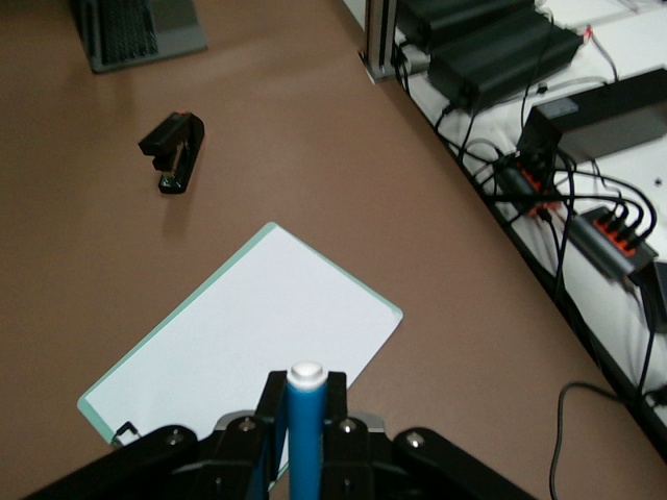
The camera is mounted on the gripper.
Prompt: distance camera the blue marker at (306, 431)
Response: 0.148 meters

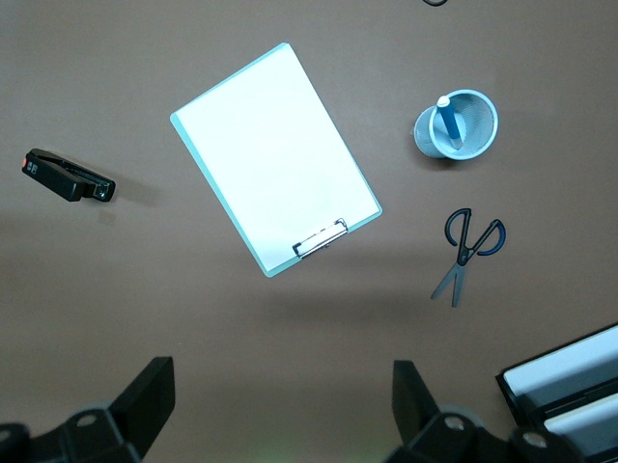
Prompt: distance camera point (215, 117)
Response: 0.594 meters

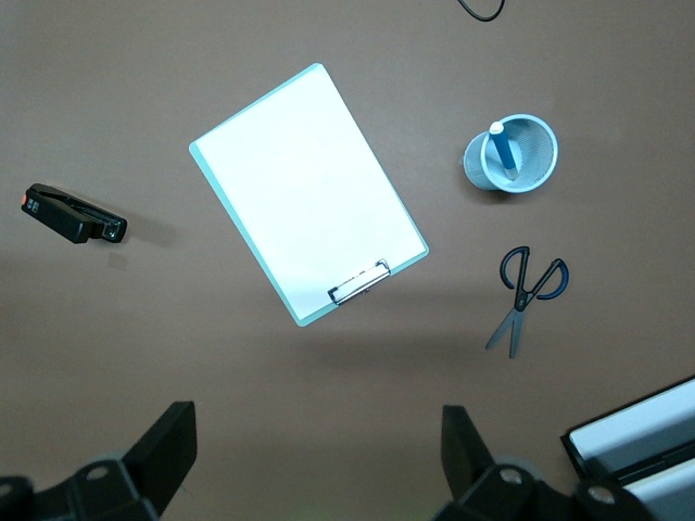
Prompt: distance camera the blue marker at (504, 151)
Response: 0.510 meters

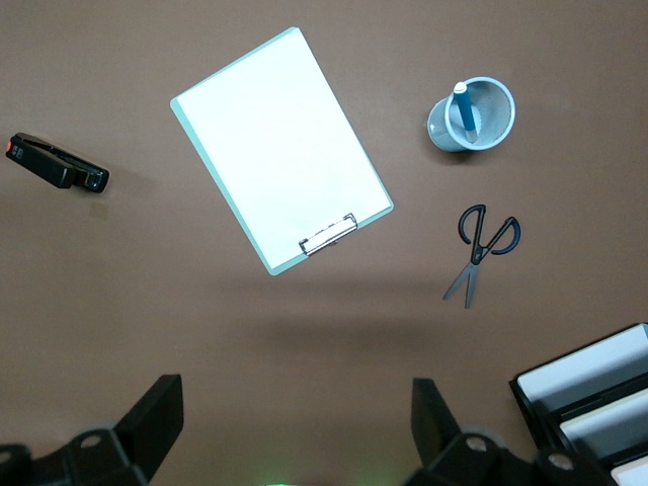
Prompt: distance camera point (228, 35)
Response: 0.575 meters

